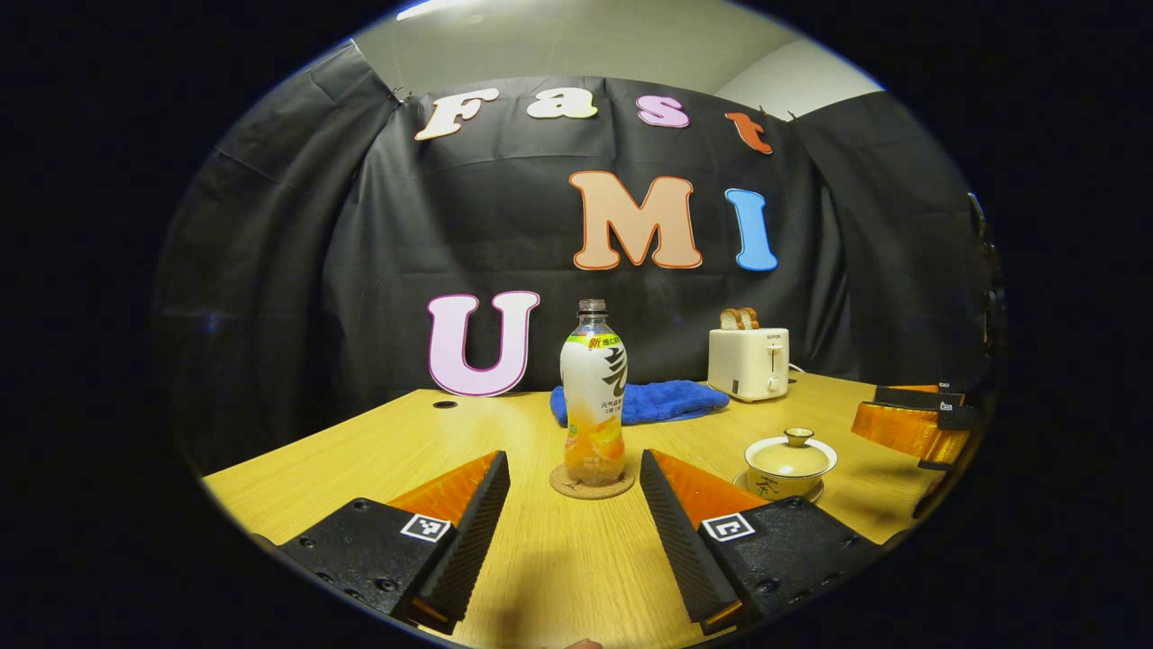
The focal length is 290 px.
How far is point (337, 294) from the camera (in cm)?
64.3
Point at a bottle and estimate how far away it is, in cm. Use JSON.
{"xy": [594, 359], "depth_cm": 22.9}
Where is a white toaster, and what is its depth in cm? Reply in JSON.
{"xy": [746, 350], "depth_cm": 48.4}
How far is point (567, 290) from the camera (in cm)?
69.1
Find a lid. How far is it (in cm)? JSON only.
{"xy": [790, 458], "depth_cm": 16.3}
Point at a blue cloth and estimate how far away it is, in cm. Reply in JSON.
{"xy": [674, 399], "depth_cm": 48.0}
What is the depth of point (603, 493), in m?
0.23
